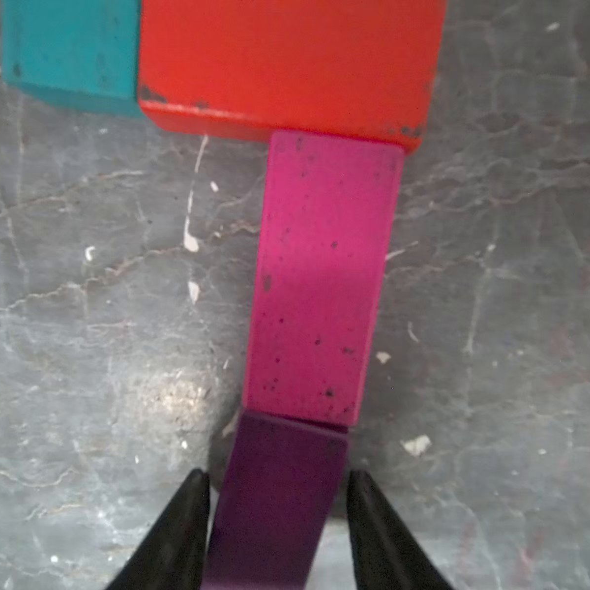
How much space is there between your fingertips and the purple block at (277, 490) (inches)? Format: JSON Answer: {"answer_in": 0.4}
